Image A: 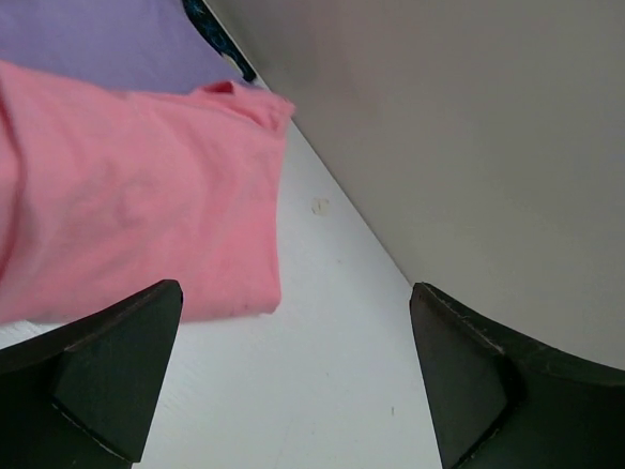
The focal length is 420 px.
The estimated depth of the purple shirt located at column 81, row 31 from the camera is 32.0 cm.
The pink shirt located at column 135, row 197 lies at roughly 26.2 cm from the camera.
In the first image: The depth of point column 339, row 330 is 46.8 cm.
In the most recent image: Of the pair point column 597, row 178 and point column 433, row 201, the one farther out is point column 433, row 201.
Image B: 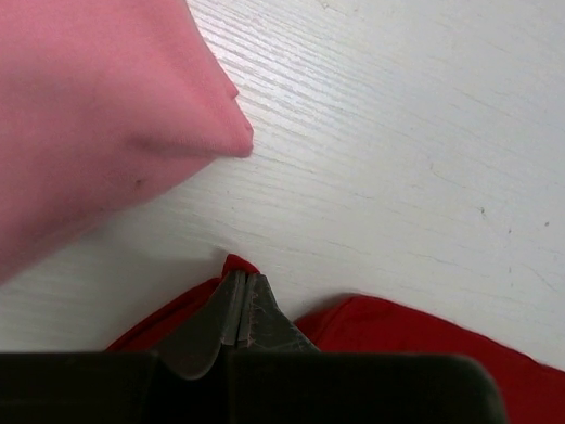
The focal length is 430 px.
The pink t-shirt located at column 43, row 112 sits 10.0 cm from the camera.
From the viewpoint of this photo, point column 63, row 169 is 10.7 cm away.
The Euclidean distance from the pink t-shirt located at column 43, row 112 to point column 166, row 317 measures 8.5 cm.
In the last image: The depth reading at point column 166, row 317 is 15.5 cm.
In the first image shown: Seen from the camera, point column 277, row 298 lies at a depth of 38.2 cm.
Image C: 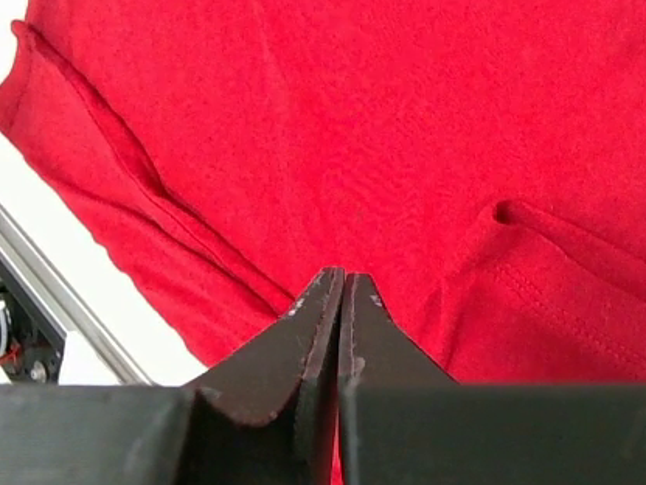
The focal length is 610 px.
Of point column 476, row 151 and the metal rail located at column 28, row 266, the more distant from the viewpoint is the metal rail located at column 28, row 266.
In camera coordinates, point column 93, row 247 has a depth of 46.5 cm.
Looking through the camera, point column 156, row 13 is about 37.4 cm away.
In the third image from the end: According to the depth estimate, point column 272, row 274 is 37.3 cm from the camera.
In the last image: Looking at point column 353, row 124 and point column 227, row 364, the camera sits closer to point column 227, row 364.
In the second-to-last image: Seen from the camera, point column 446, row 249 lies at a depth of 18.4 cm.
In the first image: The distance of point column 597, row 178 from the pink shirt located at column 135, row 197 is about 43.7 cm.
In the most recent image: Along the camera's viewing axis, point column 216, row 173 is 35.4 cm out.
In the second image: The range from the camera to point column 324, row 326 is 17.1 cm.
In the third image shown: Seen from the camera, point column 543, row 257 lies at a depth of 21.9 cm.
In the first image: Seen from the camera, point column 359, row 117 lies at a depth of 49.8 cm.
